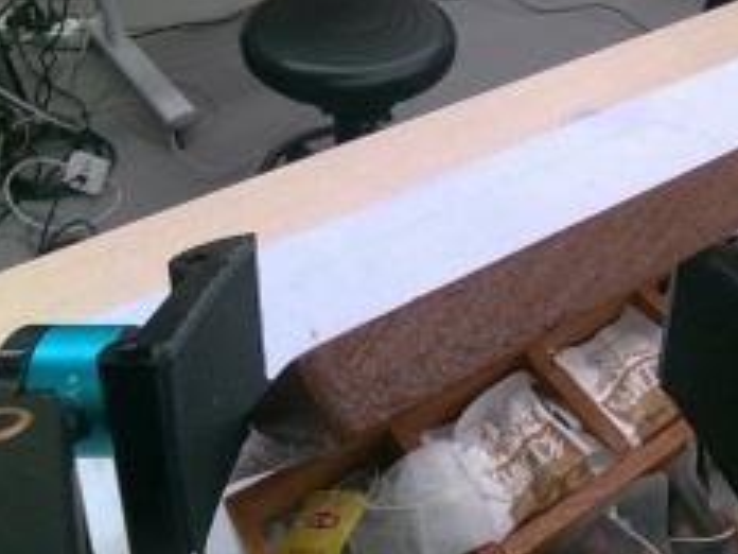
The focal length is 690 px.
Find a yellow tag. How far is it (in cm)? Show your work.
Pixel: (332, 507)
Endpoints: (297, 521), (342, 544)
Apparent span = sqrt((342 - 297)^2 + (544 - 521)^2) = 51 px
Real span: about 1.8 cm
Distance from the camera = focal length * real span / apparent span = 690 * 1.8 / 51 = 24.4 cm
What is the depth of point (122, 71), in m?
1.60
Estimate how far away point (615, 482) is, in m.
0.24
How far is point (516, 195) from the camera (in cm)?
41.7
